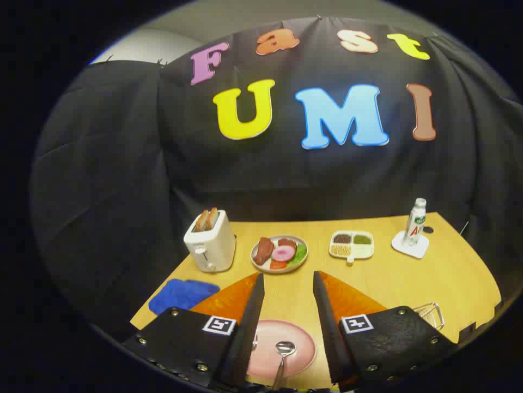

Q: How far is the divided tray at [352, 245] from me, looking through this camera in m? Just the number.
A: 0.556
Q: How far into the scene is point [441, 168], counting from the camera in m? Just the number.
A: 0.514
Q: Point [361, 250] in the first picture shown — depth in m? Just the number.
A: 0.513
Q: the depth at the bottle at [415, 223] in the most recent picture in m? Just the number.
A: 0.412
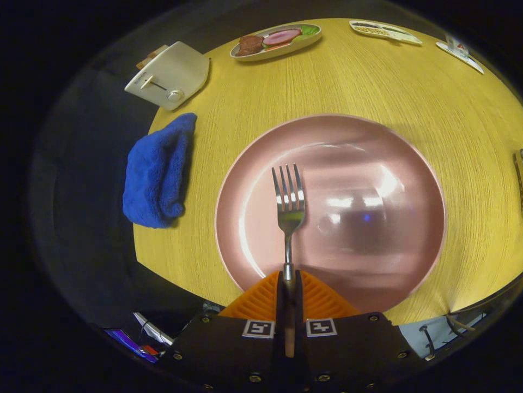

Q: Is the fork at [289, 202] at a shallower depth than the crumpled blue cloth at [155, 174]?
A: Yes
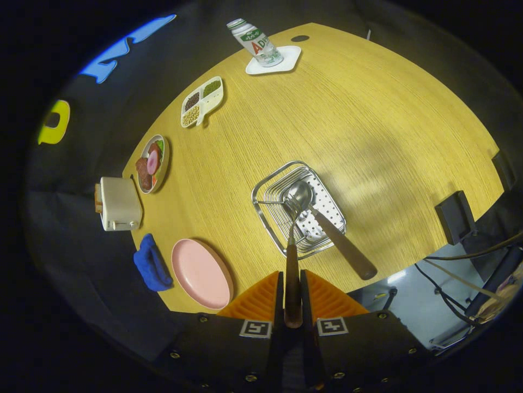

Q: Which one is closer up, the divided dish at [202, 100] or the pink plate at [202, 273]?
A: pink plate
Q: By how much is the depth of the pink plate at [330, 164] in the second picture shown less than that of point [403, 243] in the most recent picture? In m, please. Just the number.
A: 0.046
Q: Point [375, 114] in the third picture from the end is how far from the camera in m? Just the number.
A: 0.551
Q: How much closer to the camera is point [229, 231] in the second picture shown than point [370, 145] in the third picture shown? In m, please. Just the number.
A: 0.062
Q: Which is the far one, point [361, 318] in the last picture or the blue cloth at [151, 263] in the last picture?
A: blue cloth at [151, 263] in the last picture
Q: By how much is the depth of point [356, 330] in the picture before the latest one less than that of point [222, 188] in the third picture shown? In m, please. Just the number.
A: 0.314
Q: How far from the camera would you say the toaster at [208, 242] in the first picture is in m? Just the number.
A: 0.507
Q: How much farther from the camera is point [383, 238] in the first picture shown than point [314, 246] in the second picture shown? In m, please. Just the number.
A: 0.415
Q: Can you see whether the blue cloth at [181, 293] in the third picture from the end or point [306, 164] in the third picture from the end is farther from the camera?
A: point [306, 164] in the third picture from the end
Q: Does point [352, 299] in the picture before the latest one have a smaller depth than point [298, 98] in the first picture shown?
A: Yes
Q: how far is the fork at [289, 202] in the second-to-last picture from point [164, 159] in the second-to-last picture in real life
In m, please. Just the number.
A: 0.175
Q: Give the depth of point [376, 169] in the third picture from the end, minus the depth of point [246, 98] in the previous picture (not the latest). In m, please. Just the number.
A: 0.422
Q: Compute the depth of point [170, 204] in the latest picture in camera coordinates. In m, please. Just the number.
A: 0.454
